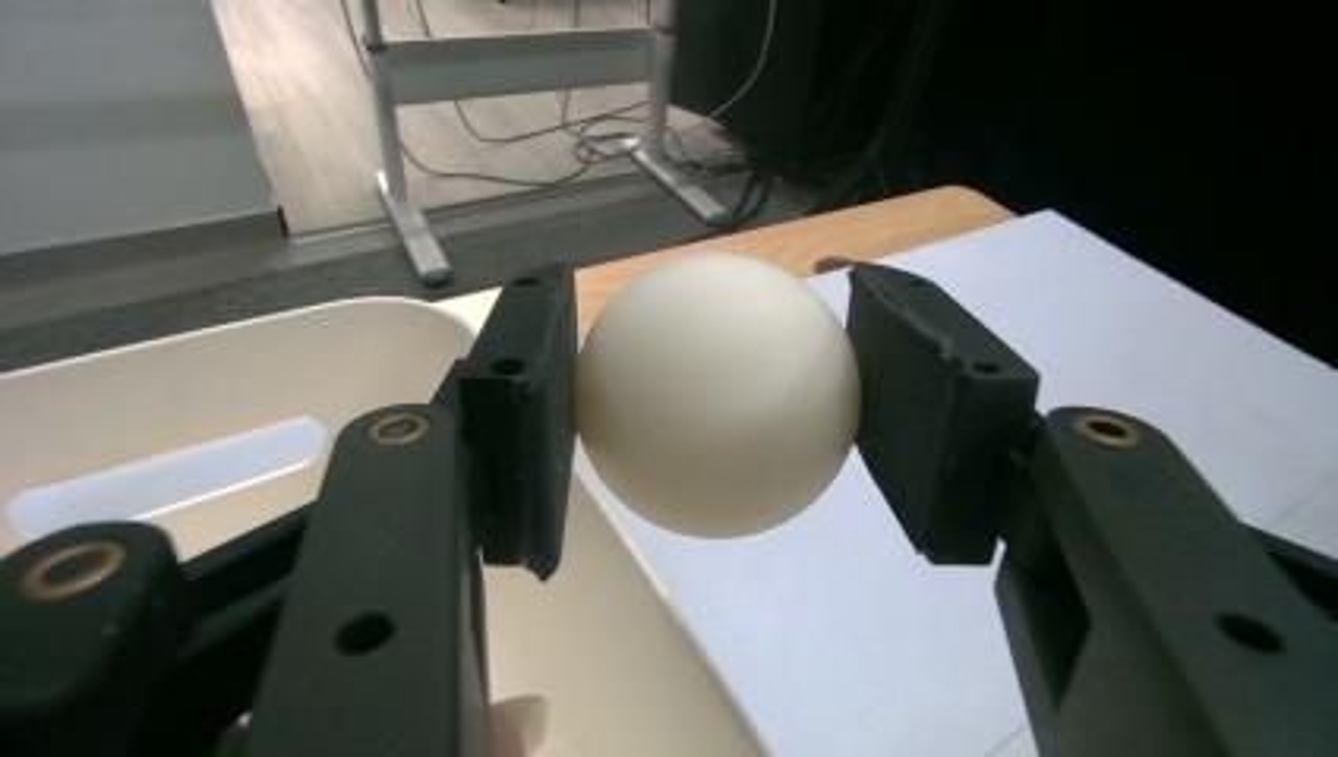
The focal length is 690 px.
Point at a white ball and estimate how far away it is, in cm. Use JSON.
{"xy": [717, 370], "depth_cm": 10.2}
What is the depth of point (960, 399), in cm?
8.1
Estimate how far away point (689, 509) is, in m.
0.10
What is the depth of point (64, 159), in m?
1.40
